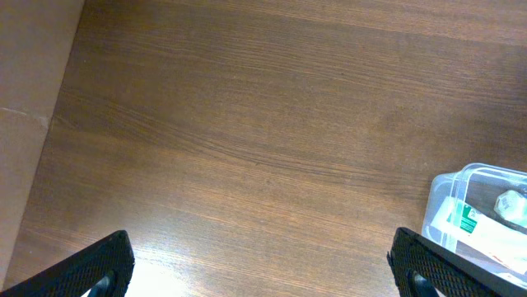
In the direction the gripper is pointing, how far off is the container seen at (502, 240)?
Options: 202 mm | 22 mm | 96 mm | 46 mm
202 mm
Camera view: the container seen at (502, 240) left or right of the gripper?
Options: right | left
right
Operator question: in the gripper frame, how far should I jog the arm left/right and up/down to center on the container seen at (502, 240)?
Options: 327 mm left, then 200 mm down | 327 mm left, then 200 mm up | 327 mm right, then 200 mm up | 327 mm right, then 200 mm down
327 mm right, then 200 mm down
